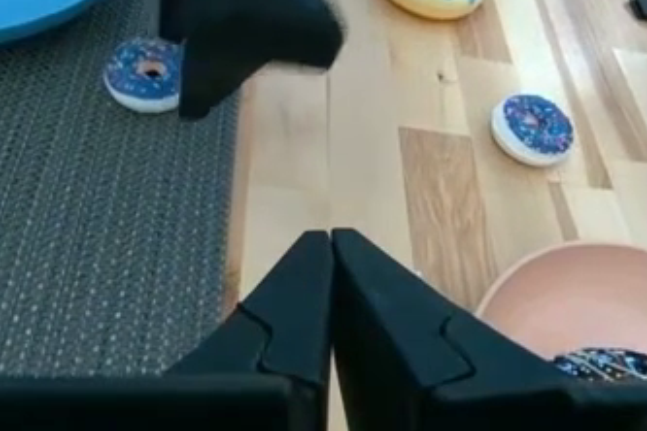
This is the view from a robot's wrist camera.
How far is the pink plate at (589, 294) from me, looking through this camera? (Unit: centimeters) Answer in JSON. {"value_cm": 32.3}
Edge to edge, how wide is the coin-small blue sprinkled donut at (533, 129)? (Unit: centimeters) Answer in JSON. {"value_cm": 5.0}
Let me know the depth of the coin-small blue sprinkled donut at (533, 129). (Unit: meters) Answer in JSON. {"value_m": 0.382}
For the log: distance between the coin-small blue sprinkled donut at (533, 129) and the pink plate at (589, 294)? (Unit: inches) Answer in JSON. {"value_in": 4.2}
